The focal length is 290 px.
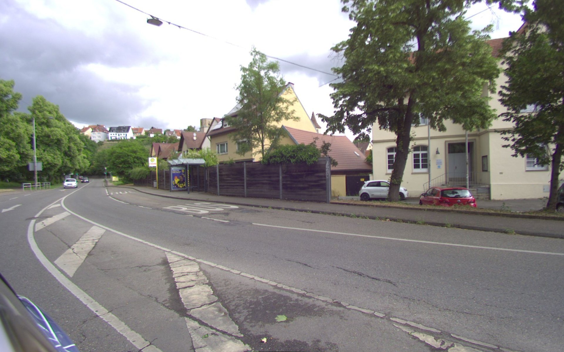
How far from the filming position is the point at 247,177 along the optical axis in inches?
685

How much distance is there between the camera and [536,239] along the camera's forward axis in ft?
20.9

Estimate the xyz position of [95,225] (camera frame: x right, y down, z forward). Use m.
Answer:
(-6.01, 1.62, 9.65)

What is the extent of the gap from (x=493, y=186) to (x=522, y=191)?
63.4 inches

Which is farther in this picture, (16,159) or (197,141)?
(197,141)

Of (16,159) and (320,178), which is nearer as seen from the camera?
(320,178)

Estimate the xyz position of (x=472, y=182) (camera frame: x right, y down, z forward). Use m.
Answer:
(14.62, 0.53, 21.95)

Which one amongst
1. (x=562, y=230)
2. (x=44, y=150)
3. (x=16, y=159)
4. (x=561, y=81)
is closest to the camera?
(x=562, y=230)

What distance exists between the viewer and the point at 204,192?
23.7 metres

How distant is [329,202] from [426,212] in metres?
4.23

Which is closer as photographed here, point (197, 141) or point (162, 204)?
point (162, 204)

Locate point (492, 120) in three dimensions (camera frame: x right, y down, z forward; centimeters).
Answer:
(988, -243, 1348)

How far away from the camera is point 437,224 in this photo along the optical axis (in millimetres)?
8160

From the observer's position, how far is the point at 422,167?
23.7 m

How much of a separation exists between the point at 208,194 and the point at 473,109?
17277mm

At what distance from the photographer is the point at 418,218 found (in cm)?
872

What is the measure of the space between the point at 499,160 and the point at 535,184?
2442mm

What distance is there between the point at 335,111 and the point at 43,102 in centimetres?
5673

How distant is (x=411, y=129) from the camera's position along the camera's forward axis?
43.3ft

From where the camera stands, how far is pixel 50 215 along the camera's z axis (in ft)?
41.6

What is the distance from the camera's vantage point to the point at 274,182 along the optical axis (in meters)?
15.8

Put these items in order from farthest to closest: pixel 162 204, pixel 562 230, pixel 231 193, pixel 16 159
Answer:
pixel 16 159 → pixel 231 193 → pixel 162 204 → pixel 562 230

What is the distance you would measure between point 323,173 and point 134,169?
143 ft
